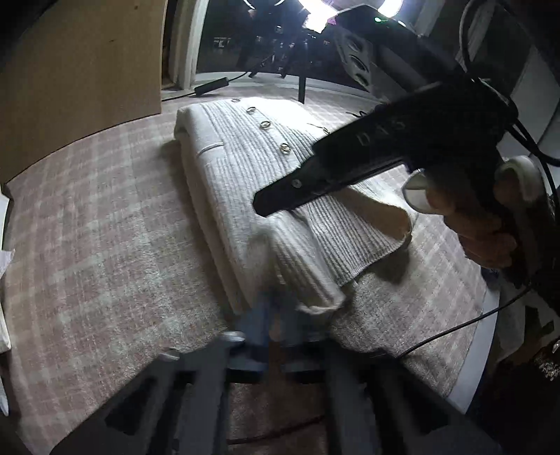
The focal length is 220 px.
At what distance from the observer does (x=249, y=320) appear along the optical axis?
0.095 metres

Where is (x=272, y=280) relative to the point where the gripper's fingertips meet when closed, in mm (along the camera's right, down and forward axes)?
(-3, -6, 6)

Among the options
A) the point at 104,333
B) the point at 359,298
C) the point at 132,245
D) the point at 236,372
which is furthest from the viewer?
the point at 359,298

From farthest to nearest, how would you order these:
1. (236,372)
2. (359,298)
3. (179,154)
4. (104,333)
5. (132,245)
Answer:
(179,154), (359,298), (132,245), (104,333), (236,372)

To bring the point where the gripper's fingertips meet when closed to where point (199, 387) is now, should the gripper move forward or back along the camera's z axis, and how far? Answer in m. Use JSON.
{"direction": "back", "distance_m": 0.078}

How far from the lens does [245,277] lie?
144mm

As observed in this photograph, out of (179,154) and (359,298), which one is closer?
(359,298)

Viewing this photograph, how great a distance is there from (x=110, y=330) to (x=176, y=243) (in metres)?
0.096

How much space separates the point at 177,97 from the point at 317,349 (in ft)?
1.503

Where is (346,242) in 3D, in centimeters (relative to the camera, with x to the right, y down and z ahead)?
(6.2, 0.6, 18.5)

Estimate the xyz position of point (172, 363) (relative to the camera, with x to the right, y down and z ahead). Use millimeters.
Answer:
(-38, 46, 62)

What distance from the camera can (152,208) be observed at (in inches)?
7.36

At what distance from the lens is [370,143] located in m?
0.069

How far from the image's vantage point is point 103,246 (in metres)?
0.151

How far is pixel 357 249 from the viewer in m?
0.186

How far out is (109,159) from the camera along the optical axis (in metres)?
0.207

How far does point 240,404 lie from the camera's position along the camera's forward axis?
0.118 metres

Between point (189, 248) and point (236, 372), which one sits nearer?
point (236, 372)

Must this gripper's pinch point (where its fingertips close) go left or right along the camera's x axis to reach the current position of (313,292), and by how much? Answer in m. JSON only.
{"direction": "right", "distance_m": 0.023}

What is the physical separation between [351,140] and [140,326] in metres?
0.176

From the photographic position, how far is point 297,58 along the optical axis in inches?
17.41

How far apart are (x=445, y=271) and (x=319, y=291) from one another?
254 millimetres

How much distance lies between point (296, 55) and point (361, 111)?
10.01 inches

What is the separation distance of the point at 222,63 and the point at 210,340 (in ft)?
1.916

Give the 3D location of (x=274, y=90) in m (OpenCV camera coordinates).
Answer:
(-0.006, -0.355, 0.442)

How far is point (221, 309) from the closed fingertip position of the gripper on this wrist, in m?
0.053

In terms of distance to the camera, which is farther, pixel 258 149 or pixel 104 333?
pixel 258 149
